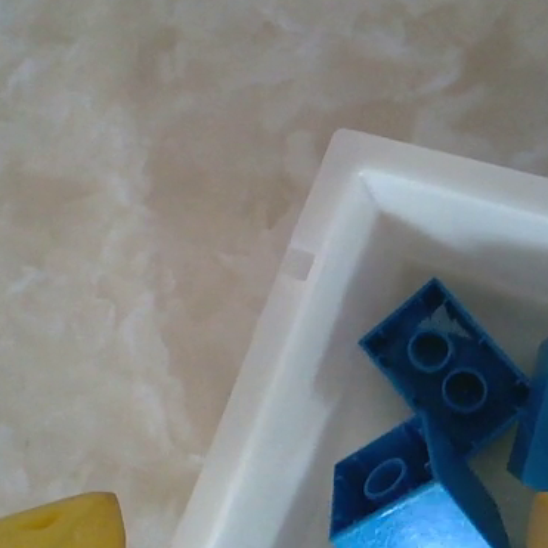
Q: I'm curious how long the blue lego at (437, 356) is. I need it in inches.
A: It comes to about 1.8 in.
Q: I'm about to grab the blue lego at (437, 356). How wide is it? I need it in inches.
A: About 1.2 in across.
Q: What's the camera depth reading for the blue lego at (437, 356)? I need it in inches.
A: Roughly 6.9 in.
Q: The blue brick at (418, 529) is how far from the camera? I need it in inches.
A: Looks like 5.4 in.
